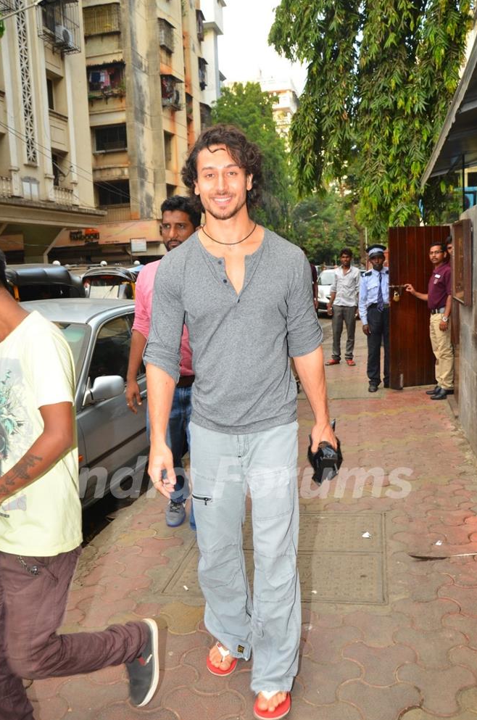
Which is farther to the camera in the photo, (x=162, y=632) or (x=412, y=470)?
(x=412, y=470)

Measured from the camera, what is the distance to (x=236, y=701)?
264cm

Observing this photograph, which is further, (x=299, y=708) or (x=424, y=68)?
(x=424, y=68)

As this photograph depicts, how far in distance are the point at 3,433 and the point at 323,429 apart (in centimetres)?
121

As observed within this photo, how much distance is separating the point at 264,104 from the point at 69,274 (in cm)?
3250

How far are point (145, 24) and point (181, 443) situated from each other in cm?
3495

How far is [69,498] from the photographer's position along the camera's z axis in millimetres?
2141

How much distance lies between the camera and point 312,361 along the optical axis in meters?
2.58

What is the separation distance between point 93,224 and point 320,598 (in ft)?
78.3

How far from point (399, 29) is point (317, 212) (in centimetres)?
4499

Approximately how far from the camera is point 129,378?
4.26m

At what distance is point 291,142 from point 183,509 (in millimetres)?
11303

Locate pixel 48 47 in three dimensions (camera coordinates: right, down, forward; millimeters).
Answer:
(-7034, -11589, 24308)

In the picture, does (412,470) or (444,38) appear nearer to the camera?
(412,470)

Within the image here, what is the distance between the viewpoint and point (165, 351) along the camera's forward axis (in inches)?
99.5

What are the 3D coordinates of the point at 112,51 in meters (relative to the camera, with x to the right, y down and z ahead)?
(-6.15, -15.09, 32.03)

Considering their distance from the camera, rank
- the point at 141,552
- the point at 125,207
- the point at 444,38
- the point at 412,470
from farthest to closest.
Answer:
the point at 125,207, the point at 444,38, the point at 412,470, the point at 141,552

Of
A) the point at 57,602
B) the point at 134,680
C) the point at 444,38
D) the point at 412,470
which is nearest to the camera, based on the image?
the point at 57,602

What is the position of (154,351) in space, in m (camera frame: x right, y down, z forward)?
(-0.33, -0.03, 2.53)

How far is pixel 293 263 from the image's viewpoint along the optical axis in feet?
8.16

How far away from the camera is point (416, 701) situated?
2571 mm

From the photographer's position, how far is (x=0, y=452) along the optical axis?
6.81 feet

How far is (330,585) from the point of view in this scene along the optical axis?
3.58m
